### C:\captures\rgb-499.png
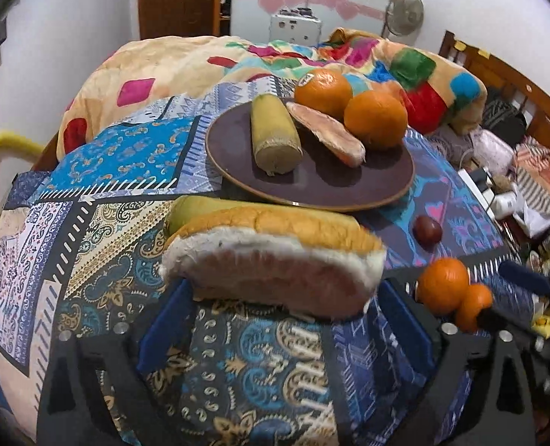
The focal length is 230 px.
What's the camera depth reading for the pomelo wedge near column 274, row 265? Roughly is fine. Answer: 4 inches
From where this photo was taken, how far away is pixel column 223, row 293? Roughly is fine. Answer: 4 inches
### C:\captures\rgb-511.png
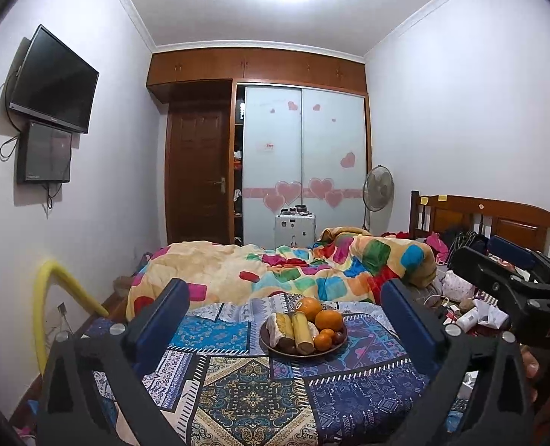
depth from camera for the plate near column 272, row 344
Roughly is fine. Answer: 16 inches
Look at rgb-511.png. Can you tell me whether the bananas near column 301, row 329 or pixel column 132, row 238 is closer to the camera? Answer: the bananas near column 301, row 329
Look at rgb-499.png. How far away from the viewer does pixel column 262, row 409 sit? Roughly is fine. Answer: 3 inches
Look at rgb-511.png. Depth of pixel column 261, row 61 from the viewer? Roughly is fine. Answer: 82 inches
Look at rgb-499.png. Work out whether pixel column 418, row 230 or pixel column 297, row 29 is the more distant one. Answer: pixel column 297, row 29
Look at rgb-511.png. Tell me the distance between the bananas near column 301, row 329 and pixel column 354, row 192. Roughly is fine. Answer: 88 inches
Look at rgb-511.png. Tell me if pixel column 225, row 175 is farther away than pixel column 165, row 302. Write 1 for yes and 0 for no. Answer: 1
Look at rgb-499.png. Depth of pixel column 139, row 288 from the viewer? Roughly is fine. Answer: 5 inches
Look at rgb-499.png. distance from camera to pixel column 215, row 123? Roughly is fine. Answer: 8 inches
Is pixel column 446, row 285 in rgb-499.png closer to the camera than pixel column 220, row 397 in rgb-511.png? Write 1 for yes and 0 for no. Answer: 1
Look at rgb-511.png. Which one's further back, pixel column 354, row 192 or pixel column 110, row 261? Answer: pixel column 354, row 192
